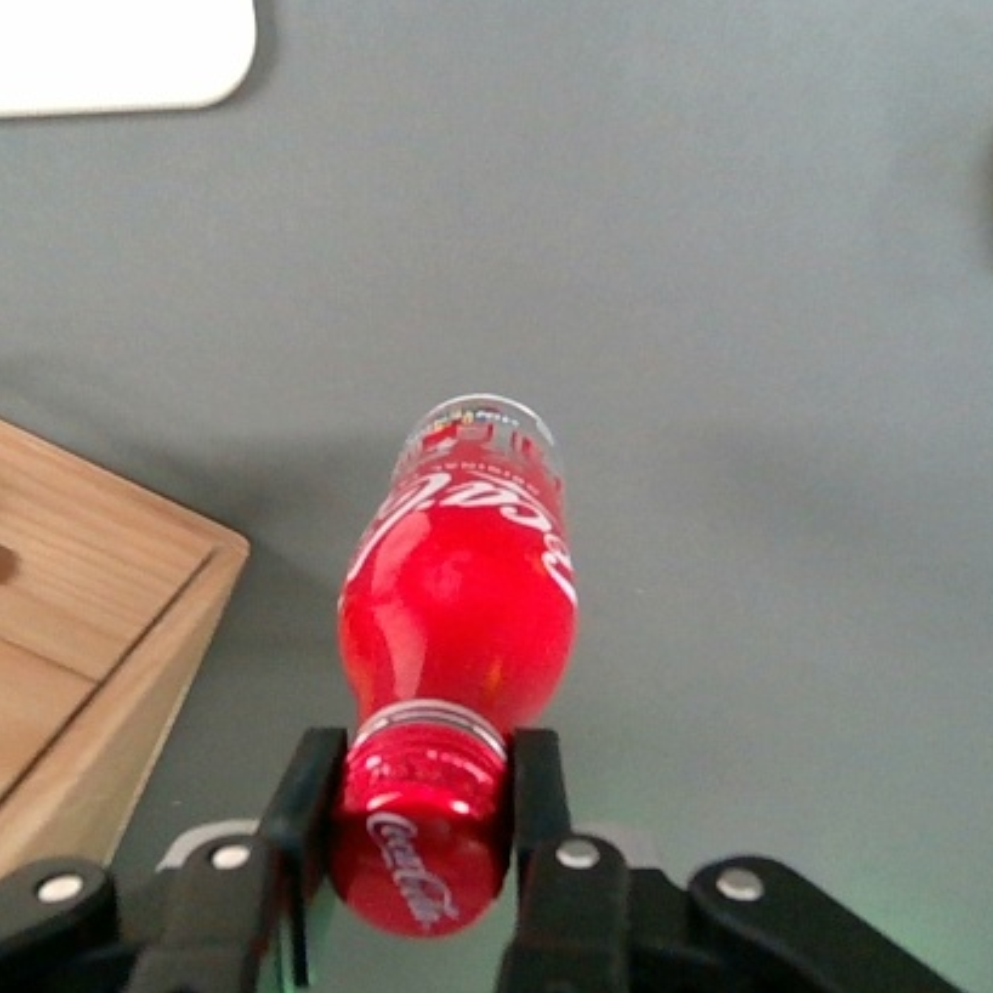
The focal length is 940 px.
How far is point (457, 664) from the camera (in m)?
0.17
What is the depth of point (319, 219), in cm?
47.1
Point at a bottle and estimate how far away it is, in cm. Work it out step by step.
Pixel: (460, 593)
Edge pixels: (337, 632), (549, 695)
Size in pixels = sqrt((549 - 337)^2 + (695 - 632)^2) = 221 px
Real size: about 4.4 cm
Distance from the camera = focal length * real size / size in pixels = 940 * 4.4 / 221 = 18.7 cm
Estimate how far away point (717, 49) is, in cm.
43.8
